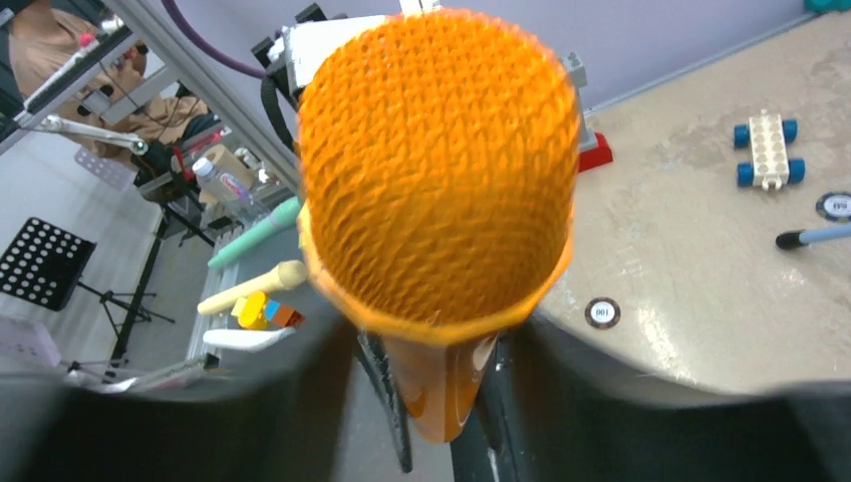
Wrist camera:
What move, in cm along the camera axes (x right, y down, z forward), would bring the gripper's fingertips exactly to the poker chip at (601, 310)?
20.0, 4.9, 36.6

Suppose the fingertips of the gripper sit at the origin. Along the camera axes, x right, y down, z forward, where is the orange microphone, in cm?
0.3, -4.7, -8.2

